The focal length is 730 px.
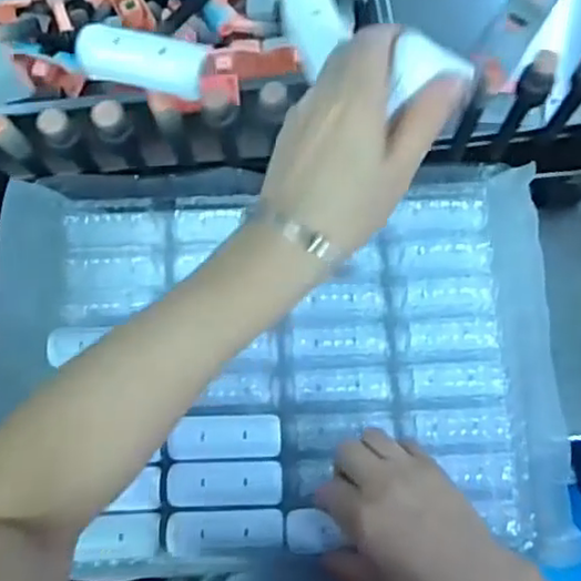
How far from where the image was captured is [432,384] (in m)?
0.522

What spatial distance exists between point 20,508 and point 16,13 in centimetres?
55.6

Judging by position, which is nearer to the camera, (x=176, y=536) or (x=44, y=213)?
(x=176, y=536)

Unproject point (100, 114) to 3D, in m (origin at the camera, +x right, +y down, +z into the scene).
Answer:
(-0.130, -0.120, 0.504)

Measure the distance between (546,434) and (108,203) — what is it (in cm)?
35.0

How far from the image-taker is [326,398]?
505 millimetres

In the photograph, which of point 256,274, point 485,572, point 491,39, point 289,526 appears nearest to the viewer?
point 256,274

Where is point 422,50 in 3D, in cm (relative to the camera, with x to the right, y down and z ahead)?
(6.4, -11.5, 35.4)

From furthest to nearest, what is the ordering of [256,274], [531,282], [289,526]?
1. [531,282]
2. [289,526]
3. [256,274]

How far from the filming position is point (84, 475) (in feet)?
1.186

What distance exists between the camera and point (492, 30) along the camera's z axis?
3.629 feet

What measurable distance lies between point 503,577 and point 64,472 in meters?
0.239

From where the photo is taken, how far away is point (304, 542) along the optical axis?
1.519 ft

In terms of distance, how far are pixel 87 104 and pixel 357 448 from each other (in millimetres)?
297

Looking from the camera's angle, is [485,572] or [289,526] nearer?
[485,572]

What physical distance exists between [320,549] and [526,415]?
0.568ft

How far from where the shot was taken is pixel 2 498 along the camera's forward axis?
346mm

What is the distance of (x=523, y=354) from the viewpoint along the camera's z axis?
1.699ft

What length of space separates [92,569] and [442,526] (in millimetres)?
243

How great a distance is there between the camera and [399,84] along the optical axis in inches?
13.72

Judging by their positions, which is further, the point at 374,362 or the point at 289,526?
the point at 374,362

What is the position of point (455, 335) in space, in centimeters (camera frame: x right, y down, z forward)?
(11.9, 3.3, 52.7)

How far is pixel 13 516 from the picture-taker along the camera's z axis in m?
0.348
